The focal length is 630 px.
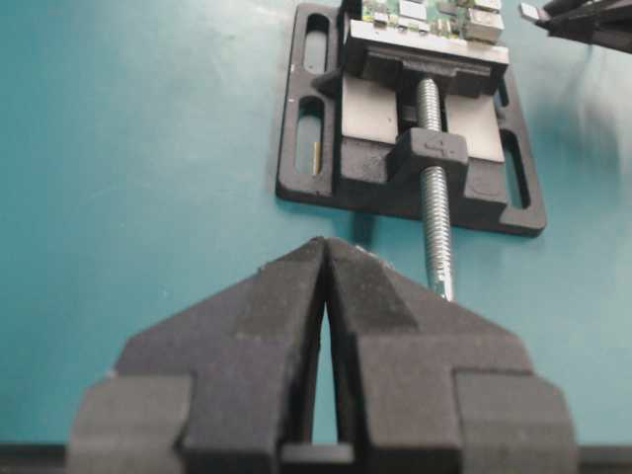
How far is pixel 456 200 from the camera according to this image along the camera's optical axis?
0.36 metres

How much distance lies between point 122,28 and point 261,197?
17.4 cm

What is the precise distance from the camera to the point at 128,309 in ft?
1.00

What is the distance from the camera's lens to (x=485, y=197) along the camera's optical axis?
360 mm

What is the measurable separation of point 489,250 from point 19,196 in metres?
0.27

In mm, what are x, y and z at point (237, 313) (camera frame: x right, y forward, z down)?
(-10, 95, 12)

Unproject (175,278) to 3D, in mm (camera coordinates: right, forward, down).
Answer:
(-66, 322, 24)

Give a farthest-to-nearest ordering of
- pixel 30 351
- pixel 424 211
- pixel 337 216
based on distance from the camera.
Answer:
pixel 337 216, pixel 424 211, pixel 30 351

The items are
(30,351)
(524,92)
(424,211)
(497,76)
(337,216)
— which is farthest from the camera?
(524,92)

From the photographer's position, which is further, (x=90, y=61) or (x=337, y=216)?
(x=90, y=61)

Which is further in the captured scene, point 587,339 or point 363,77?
point 363,77

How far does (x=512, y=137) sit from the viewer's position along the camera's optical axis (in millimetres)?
431

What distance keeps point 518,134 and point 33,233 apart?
1.024 feet

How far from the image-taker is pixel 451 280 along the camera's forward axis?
0.972 ft

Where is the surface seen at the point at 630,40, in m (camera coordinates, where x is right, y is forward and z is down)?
(0.215, 0.411, -0.127)

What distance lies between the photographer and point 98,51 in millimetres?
416

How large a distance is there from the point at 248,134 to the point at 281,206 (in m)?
0.06

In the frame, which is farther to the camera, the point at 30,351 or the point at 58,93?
the point at 58,93

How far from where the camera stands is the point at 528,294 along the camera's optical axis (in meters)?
0.36

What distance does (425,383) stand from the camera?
0.250 feet

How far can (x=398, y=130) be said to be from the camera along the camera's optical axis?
1.345 feet

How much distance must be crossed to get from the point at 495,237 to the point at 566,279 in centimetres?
4.8
